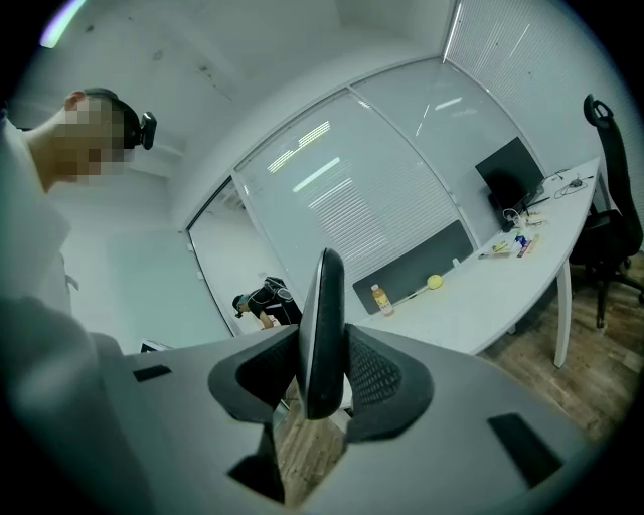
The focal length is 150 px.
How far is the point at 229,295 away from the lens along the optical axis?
1.861 metres

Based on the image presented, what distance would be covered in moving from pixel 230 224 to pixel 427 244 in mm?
2961

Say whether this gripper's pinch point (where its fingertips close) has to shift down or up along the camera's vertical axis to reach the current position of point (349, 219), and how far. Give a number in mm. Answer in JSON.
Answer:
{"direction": "up", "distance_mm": 268}

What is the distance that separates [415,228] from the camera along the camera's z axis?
2.775 feet

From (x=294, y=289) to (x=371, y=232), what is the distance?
64.9 cm

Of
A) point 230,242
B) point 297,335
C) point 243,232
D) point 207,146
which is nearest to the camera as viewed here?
point 297,335

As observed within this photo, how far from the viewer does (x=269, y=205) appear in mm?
1095

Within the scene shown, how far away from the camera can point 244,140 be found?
1.143 metres

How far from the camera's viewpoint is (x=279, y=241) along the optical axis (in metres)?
1.078

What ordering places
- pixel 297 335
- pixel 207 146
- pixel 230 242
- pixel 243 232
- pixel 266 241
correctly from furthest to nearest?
1. pixel 243 232
2. pixel 230 242
3. pixel 207 146
4. pixel 266 241
5. pixel 297 335

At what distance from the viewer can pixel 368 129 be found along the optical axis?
0.888 m

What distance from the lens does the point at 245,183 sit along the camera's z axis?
45.52 inches

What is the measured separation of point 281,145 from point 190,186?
1.222 meters

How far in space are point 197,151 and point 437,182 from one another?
2.459 metres

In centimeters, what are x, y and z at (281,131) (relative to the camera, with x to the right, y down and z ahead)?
(-36.1, -103.2, 105.6)

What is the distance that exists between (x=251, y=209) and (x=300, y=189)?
441 mm

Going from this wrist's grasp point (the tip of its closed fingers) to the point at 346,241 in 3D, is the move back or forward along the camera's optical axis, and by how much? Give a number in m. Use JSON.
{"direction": "forward", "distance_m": 0.849}

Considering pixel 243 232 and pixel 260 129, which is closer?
pixel 260 129

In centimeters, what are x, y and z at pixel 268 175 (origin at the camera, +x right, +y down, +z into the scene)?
(-44.4, -62.2, 109.5)

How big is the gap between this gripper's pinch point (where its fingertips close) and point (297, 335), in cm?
1.5

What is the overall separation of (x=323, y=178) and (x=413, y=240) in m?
0.712

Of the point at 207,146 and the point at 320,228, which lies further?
the point at 207,146

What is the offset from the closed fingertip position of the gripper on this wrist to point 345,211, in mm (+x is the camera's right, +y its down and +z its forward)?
(145, -322, 845)

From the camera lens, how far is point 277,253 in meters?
1.086

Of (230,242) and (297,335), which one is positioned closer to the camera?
(297,335)

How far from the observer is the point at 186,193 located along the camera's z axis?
1.354 meters

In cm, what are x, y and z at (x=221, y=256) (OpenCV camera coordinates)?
(-153.7, 5.2, 204.3)
